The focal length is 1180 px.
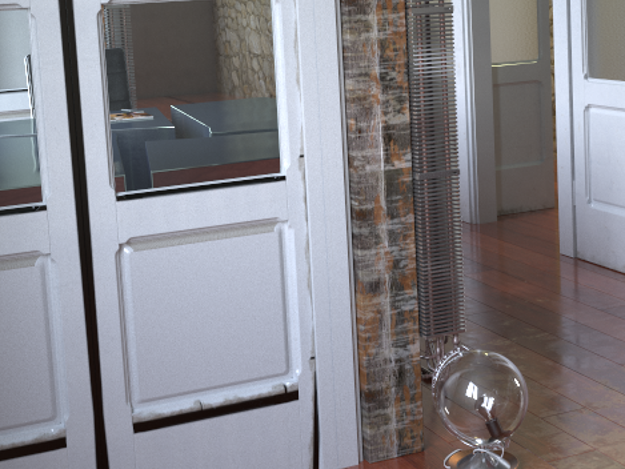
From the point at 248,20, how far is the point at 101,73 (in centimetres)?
36

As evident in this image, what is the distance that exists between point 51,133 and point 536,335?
1.92m

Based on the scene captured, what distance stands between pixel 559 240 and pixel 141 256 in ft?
9.31

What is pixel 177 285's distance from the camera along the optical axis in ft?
8.82

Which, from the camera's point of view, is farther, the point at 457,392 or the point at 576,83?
the point at 576,83

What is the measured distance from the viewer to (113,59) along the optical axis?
8.34 feet

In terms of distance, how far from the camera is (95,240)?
2.58 metres

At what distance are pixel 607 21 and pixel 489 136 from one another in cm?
115

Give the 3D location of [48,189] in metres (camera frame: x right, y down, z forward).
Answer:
(-0.56, -0.10, 2.53)

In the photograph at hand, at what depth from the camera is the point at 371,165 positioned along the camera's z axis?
2.79 metres

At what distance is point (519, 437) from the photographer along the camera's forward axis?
303cm

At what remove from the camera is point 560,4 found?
4.59m

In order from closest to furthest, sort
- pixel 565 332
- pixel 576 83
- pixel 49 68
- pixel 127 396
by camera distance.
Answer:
pixel 49 68, pixel 127 396, pixel 565 332, pixel 576 83

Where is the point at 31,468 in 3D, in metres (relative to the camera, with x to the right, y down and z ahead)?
(-0.61, 0.50, 2.62)

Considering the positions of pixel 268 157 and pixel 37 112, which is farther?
pixel 268 157

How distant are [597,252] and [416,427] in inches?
75.6

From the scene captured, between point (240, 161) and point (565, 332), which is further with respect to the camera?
point (565, 332)

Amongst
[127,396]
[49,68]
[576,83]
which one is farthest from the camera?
[576,83]

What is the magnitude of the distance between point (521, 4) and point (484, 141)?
2.27 ft

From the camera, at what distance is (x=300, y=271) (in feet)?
9.15

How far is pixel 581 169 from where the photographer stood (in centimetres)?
465

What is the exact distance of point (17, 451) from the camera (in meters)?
2.60

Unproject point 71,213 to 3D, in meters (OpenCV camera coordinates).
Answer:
(-0.52, -0.05, 2.55)
